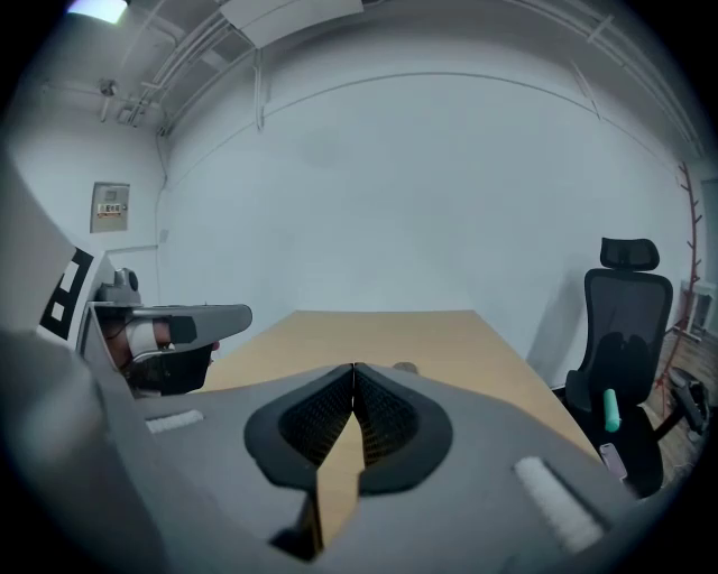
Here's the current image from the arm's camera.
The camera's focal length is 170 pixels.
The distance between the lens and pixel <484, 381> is 35 centimeters.
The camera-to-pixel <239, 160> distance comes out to 92 centimeters.
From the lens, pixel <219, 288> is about 116 centimeters away.
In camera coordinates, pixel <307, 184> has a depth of 85 centimeters.
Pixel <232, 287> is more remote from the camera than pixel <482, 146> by 51 centimeters.
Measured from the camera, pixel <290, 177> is 86 centimeters away.
